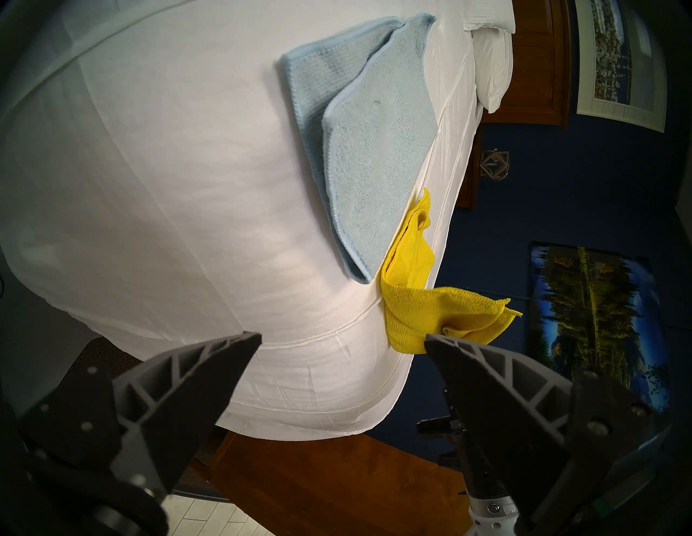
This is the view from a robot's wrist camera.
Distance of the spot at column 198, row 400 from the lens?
about 2.9 inches
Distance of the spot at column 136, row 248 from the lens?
about 5.4 inches
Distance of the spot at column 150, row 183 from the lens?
about 4.1 inches
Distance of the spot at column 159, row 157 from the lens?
about 3.8 inches
